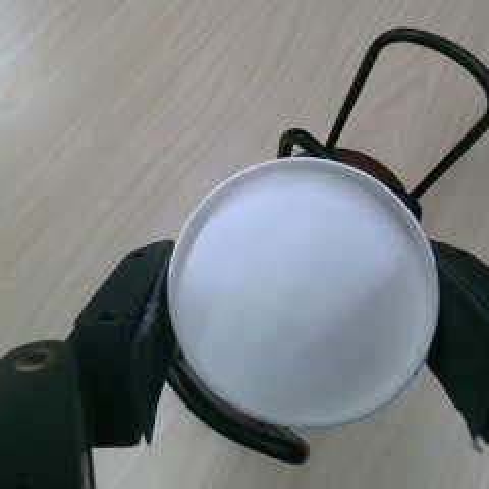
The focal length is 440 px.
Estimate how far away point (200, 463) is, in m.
0.252
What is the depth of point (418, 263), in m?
0.084
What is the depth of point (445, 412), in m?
0.270
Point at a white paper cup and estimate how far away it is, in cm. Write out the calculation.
Position in the image: (304, 280)
Edge pixels: (168, 291), (437, 291)
Size in the image = 437 − 168 = 269 px
Real size ≈ 5.1 cm
Depth = focal length × real size ÷ size in the image = 440 × 5.1 ÷ 269 = 8.3 cm
